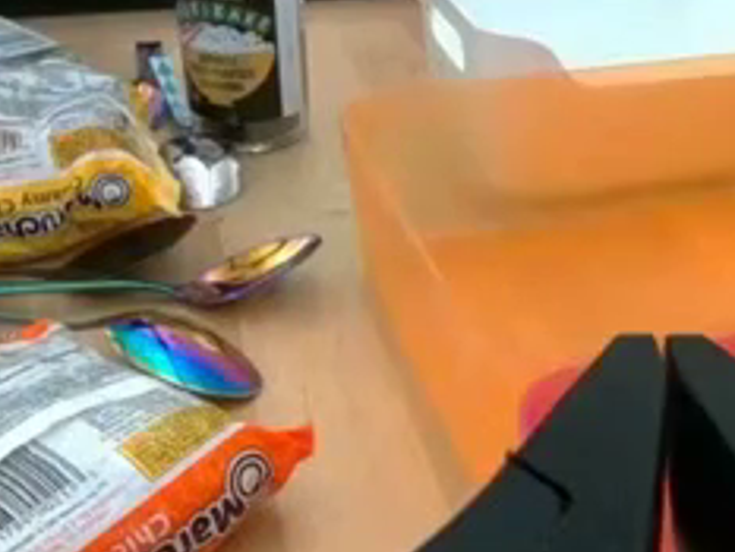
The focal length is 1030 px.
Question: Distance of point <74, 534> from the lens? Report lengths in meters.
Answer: 0.262

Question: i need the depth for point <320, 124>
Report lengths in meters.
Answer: 0.539

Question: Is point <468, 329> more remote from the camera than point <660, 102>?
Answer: no

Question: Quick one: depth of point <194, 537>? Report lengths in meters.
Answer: 0.278

